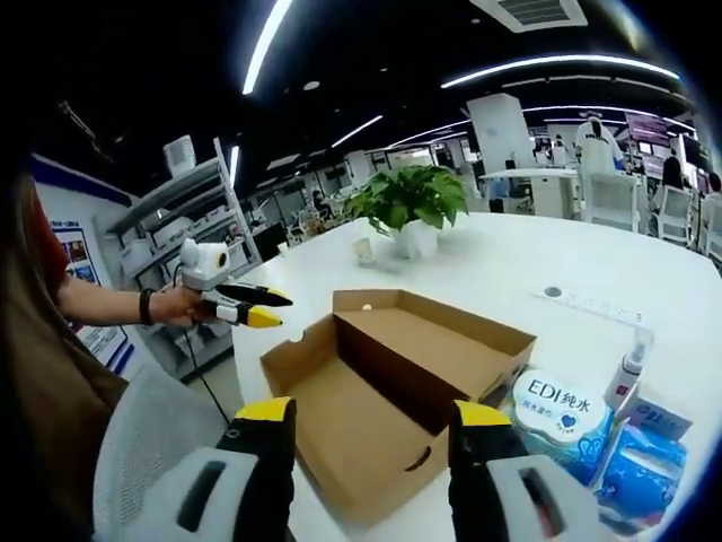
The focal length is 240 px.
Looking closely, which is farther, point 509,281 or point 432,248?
point 432,248

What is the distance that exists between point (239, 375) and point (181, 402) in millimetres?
221

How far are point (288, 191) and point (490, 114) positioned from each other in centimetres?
536.2

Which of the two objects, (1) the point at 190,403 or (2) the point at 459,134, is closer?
(1) the point at 190,403

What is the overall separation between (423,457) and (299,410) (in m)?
0.25

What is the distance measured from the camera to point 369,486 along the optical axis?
0.21 metres

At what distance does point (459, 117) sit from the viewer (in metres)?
4.44

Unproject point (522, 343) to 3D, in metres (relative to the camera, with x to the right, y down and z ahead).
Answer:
(0.214, 0.073, 0.283)

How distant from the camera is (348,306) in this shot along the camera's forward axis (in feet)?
1.42

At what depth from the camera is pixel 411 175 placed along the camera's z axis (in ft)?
2.06

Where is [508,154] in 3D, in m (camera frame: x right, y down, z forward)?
(2.924, -2.958, 3.851)

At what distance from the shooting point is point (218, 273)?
0.32 meters

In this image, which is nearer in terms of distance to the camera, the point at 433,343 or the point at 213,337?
the point at 433,343

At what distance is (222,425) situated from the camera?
0.933 feet

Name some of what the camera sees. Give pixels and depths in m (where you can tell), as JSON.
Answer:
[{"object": "small spray bottle", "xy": [626, 378]}, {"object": "box", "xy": [394, 373], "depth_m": 0.305}]

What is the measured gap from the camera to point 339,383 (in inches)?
14.75

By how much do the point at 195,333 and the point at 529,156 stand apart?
6.27 m

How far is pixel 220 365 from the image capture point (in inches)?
77.13
